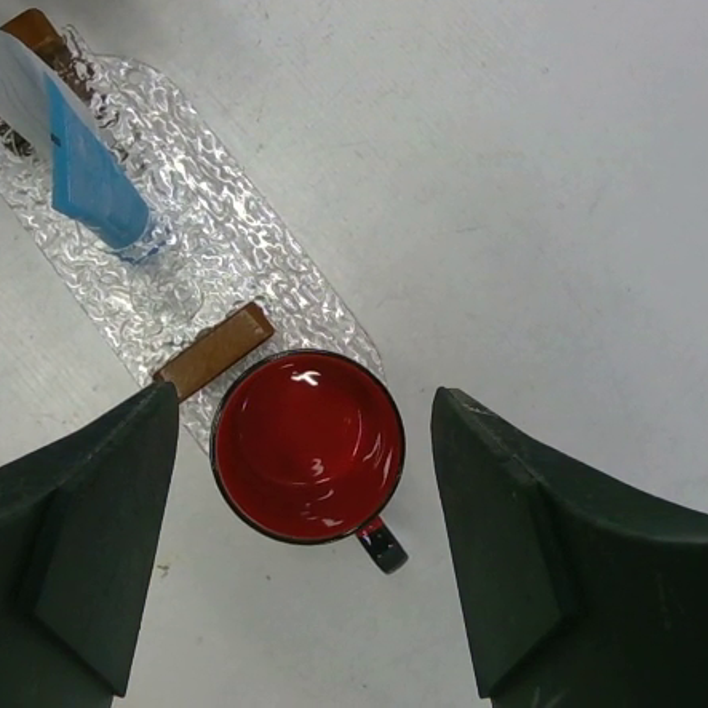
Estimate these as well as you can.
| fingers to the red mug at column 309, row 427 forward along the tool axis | 4.1 in |
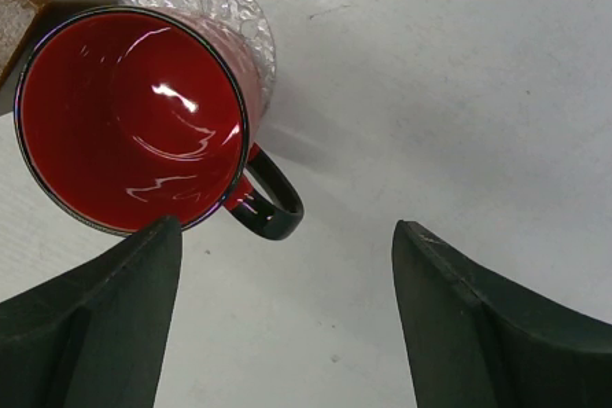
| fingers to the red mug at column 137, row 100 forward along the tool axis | 4.7 in |
